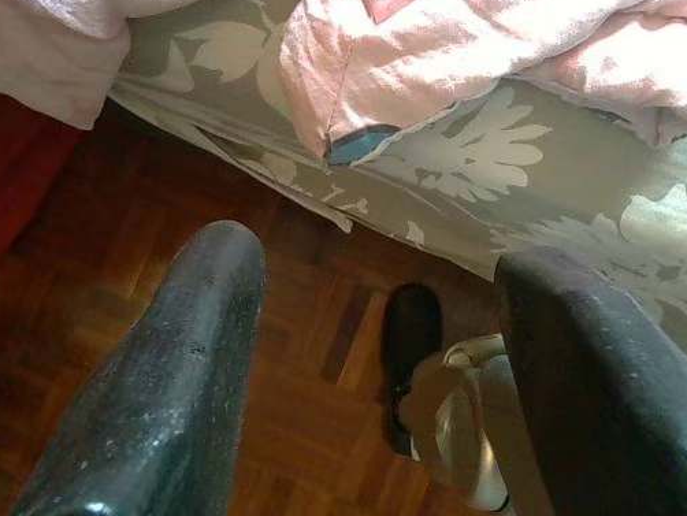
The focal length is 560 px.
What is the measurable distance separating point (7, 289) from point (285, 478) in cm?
40.5

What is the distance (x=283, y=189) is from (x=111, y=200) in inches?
13.06

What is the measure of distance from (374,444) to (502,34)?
1.849ft

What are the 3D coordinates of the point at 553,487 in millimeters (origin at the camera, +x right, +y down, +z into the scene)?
(29, 32, 78)

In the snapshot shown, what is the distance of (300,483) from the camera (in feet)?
2.21

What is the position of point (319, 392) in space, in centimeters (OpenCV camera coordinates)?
(-2.8, 16.0, 67.4)

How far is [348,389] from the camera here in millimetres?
673

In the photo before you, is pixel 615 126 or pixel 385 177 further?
pixel 385 177

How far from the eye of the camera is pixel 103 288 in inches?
26.40

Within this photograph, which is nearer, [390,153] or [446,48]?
[446,48]

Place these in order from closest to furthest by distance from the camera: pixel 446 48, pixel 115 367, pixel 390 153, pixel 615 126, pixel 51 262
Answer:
pixel 115 367 < pixel 446 48 < pixel 615 126 < pixel 390 153 < pixel 51 262

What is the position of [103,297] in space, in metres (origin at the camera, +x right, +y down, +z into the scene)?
(-0.289, 0.048, 0.671)

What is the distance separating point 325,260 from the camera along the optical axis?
67.2 cm

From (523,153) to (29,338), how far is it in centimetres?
63.7

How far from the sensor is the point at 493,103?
25.0cm

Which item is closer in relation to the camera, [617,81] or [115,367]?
[115,367]

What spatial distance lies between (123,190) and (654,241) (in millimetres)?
580

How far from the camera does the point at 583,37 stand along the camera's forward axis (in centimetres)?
20.0

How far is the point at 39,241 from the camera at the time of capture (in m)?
0.67

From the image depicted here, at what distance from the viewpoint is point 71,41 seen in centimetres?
22.2

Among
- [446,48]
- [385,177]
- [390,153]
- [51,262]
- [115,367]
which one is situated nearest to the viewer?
[115,367]

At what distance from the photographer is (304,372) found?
26.55 inches

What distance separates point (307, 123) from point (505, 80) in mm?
92
